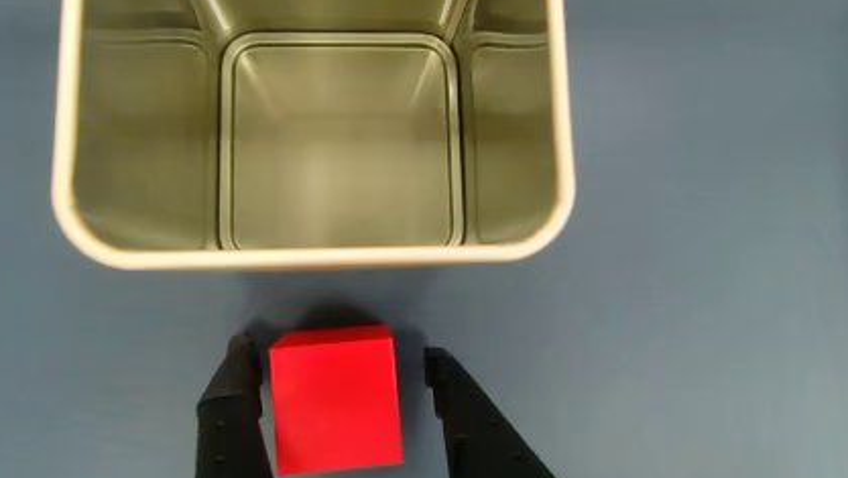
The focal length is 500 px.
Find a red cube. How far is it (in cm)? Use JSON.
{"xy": [336, 397], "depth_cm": 12.9}
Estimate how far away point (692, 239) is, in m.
0.173
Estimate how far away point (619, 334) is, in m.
0.166
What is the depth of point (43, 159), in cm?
16.8
